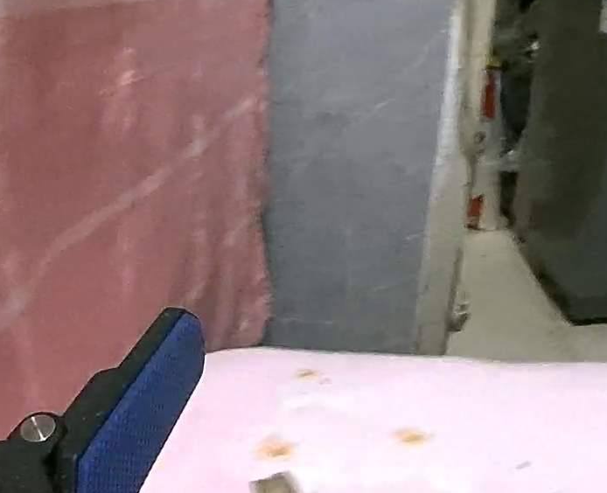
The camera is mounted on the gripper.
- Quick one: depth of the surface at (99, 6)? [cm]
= 21.2
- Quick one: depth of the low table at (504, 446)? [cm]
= 25.6
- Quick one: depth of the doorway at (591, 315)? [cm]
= 112.2
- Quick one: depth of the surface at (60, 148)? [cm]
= 21.1
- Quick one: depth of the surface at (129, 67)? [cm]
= 25.5
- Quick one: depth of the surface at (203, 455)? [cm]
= 24.9
